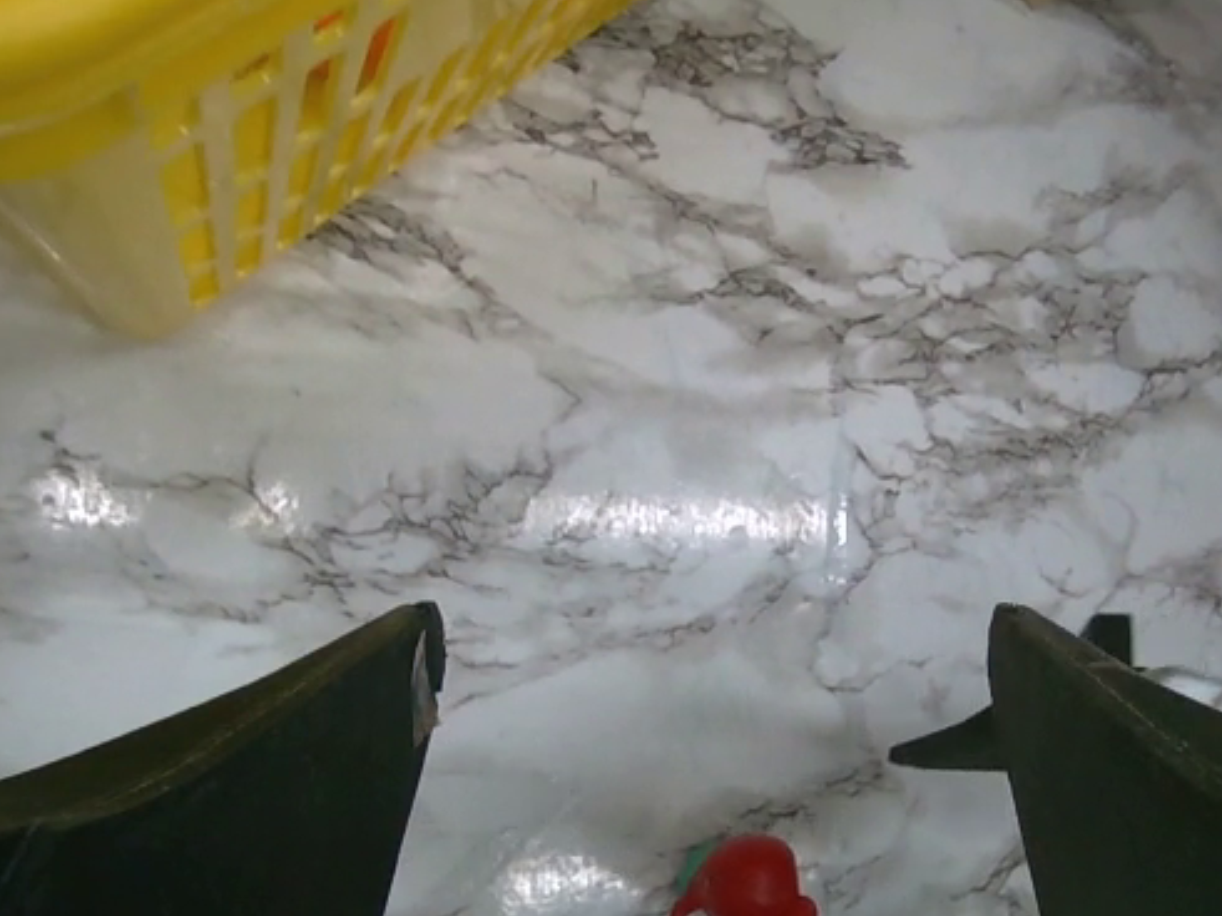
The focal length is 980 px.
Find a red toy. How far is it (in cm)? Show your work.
Position in the image: (742, 884)
Endpoints: (687, 883), (812, 901)
Span in the image = √((812 - 687)² + (901 - 883)²) = 126 px
Physical span ≈ 4.3 cm
Distance = focal length × physical span / span in the image = 980 × 4.3 / 126 = 33.4 cm
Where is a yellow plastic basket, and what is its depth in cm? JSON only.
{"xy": [240, 130], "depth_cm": 17.0}
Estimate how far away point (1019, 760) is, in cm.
13.5
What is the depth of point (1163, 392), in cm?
49.7
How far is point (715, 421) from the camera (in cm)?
37.7
